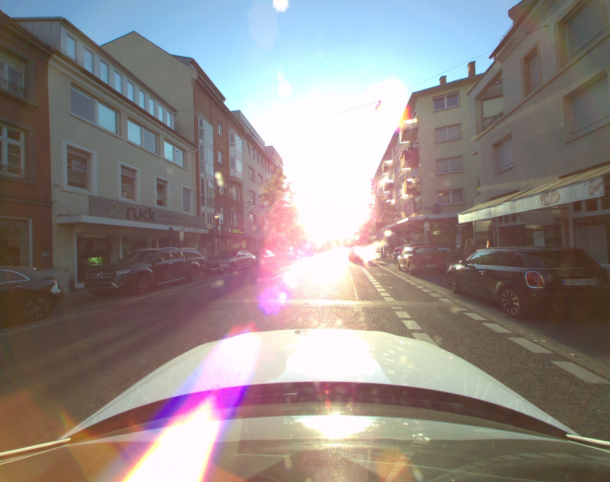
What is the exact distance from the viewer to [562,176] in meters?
8.22

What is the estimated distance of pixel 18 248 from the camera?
9.70 meters

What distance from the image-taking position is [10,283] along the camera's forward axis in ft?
18.7

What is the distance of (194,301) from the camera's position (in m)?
7.50

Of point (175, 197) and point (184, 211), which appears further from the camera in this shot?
point (184, 211)

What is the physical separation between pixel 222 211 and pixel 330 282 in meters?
17.5

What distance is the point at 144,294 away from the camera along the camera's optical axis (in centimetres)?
901

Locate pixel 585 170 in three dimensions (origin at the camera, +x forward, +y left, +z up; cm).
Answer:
(747, -930, 229)

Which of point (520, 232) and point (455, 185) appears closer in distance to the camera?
point (520, 232)

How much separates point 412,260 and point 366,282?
2973 mm

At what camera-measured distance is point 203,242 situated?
66.4ft

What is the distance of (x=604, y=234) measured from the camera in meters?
7.27

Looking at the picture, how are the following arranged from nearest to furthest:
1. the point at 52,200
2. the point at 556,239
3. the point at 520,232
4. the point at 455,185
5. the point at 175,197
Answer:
the point at 556,239 → the point at 52,200 → the point at 520,232 → the point at 175,197 → the point at 455,185

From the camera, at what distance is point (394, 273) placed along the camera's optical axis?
1348 centimetres

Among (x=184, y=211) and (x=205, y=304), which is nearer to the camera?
(x=205, y=304)

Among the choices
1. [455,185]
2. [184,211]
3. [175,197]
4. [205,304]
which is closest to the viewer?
[205,304]

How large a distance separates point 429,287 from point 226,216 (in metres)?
20.4

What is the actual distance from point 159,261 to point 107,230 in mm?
3656

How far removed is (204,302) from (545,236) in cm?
1311

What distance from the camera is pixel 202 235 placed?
17918mm

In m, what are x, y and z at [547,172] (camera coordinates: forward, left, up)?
(8.87, -9.53, 2.64)

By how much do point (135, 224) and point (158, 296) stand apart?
6.80 meters

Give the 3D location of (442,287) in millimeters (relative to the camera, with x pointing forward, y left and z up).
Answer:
(8602, -5201, -1720)
